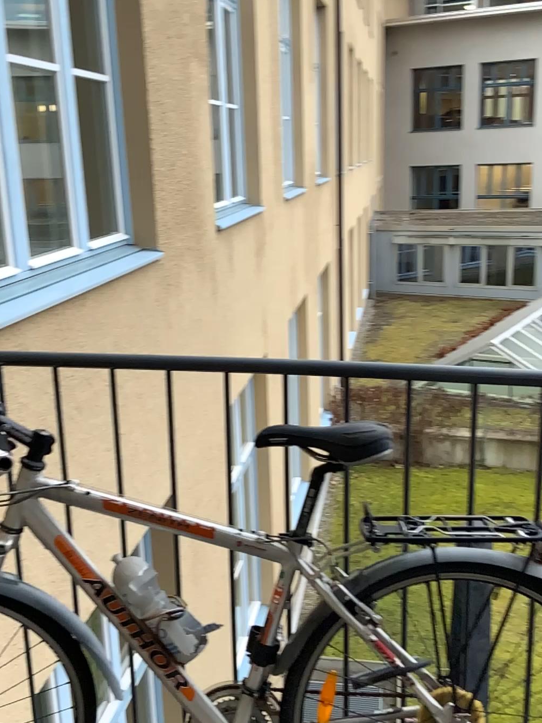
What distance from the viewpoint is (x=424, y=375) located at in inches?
66.6

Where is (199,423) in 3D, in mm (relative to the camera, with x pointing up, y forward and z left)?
(-134, 1831, 153)

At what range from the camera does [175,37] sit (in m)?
4.70

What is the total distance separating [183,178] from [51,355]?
127 inches

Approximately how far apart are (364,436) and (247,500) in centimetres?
34

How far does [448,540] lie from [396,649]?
0.26 meters

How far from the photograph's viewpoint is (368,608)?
1818 mm

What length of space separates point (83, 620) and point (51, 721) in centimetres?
41

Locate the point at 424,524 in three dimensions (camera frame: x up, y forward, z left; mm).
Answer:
(-335, 1757, -317)

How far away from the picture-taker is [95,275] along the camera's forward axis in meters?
3.63

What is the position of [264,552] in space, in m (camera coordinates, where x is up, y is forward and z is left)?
(-0.37, 1.64, 0.01)

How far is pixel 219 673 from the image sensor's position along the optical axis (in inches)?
68.3

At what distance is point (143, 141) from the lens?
4.48 metres

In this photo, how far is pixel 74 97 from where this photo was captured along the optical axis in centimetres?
409

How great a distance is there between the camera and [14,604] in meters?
1.70

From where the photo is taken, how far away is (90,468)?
141 inches
